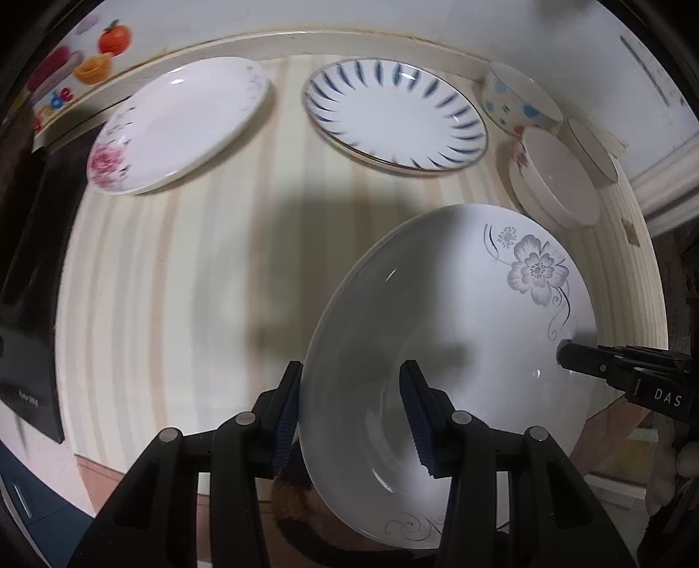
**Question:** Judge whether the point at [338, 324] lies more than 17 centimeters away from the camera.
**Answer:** No.

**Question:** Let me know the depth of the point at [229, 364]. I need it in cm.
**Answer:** Estimated at 19.5 centimeters.

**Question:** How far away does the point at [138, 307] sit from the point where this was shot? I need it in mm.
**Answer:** It's roughly 191 millimeters from the lens.

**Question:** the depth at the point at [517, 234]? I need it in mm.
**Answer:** Close to 138 millimeters.

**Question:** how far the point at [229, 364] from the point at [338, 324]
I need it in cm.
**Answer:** About 13.3 centimeters.

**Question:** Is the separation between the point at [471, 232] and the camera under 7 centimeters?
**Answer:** No.

